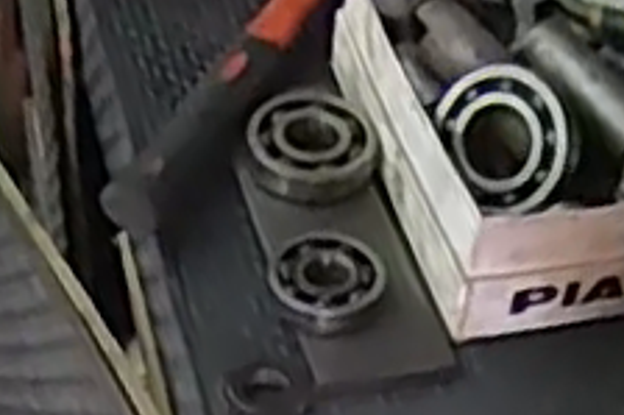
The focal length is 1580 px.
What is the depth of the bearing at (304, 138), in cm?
81.0
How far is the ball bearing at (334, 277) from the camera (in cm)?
74.9
